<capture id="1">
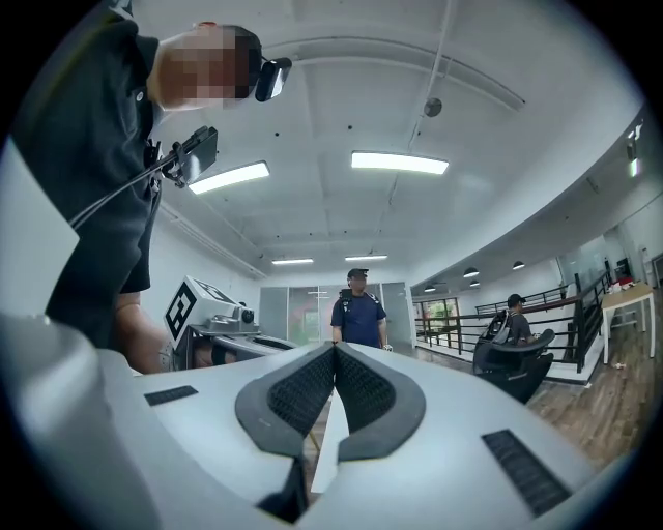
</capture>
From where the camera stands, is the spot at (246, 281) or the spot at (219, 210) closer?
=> The spot at (219, 210)
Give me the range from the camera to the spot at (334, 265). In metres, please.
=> 5.4 m
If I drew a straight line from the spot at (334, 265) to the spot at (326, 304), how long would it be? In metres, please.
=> 1.4 m
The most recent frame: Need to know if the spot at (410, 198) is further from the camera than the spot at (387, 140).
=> Yes
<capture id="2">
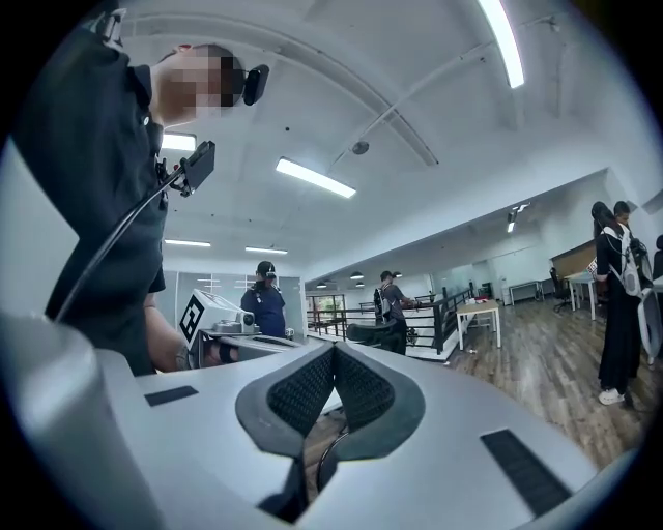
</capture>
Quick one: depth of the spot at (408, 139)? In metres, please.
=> 1.9 m
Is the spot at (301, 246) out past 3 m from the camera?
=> Yes
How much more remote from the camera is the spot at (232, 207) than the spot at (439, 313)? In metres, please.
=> 1.1 m
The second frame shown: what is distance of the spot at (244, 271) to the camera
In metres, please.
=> 4.6 m
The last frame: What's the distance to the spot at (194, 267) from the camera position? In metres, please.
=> 3.8 m
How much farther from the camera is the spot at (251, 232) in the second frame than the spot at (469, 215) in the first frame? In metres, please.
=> 2.3 m
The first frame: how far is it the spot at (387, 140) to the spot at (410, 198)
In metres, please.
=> 1.6 m
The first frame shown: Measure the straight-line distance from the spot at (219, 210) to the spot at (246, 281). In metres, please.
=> 2.4 m
